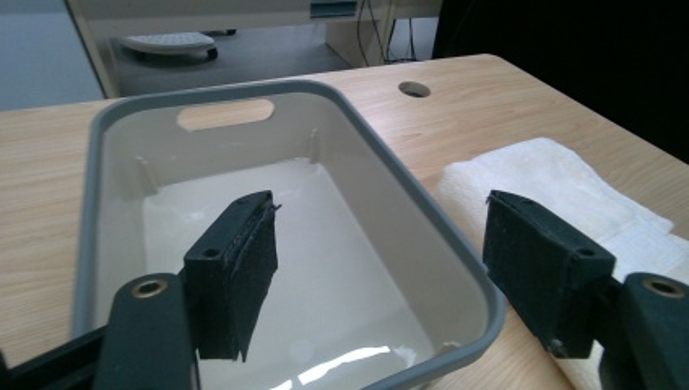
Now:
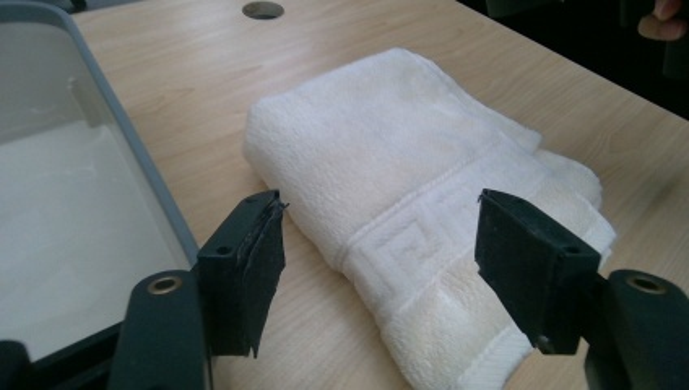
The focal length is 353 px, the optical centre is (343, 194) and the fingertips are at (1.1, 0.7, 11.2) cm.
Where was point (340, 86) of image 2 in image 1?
[510, 162]
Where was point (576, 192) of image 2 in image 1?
out of view
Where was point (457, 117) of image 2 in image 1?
[600, 198]
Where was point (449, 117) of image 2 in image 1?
[593, 197]
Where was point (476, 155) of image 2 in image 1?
[620, 229]
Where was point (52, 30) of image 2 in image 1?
[322, 99]
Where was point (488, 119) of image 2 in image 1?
[625, 203]
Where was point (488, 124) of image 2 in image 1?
[626, 207]
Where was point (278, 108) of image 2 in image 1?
[469, 171]
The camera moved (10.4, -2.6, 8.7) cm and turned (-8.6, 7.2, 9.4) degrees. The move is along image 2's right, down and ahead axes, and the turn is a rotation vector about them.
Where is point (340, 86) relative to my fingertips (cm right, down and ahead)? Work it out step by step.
Match in image 1: (510, 162)
Lens distortion: small
Without the rotation = (510, 162) rotated by (8.6, -7.2, -9.4) degrees = (451, 87)
Disparity in x = 451 - 340 = 111 px
Pixels from centre = 451 - 343 = 108 px
Depth = (focal length * move right - pixels from centre * move ahead) / disparity = (353 * 10.4 - 108 * 8.7) / 111 = (3671.2 - 939.6) / 111 = 2731.6 / 111 = 24.6 cm
Right of the camera = (x - centre x) * depth / focal length = (340 - 343) * 24.6 / 353 = -0.2 cm
Down from the camera = (y - centre y) * depth / focal length = (86 - 194) * 24.6 / 353 = -7.5 cm
From the fingertips = (right, down, depth) - fingertips = (-0.2, -7.5, 24.6) - (1.1, 0.7, 11.2) = (-1.3, -8.2, 13.4) cm
Between the fingers? no
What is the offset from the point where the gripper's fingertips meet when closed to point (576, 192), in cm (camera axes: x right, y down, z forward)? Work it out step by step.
Match in image 1: out of view, so can't triangulate
Depth: about 22.1 cm
Right of the camera = (x - centre x) * depth / focal length = (576 - 343) * 22.1 / 353 = 14.6 cm
Down from the camera = (y - centre y) * depth / focal length = (192 - 194) * 22.1 / 353 = -0.1 cm
From the fingertips = (right, down, depth) - fingertips = (14.6, -0.1, 22.1) - (1.1, 0.7, 11.2) = (13.5, -0.8, 10.9) cm
Between the fingers? no
